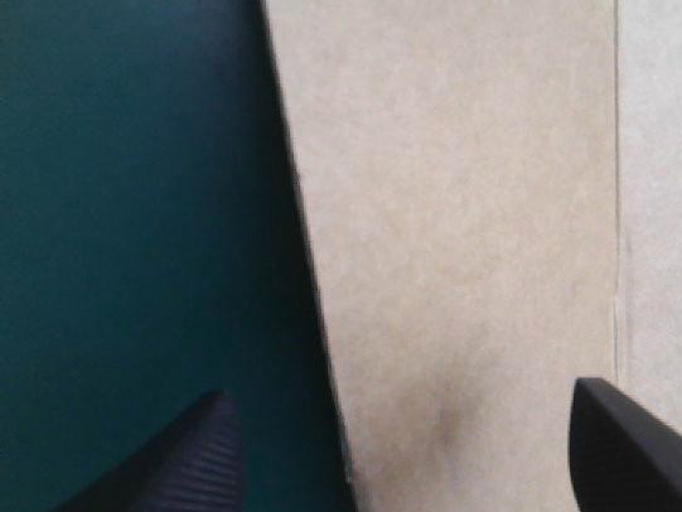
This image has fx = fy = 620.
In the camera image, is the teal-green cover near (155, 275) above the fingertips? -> Yes.
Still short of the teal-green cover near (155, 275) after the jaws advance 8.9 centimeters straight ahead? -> No.
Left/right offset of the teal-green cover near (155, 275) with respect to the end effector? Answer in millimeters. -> It's 60 millimeters left.
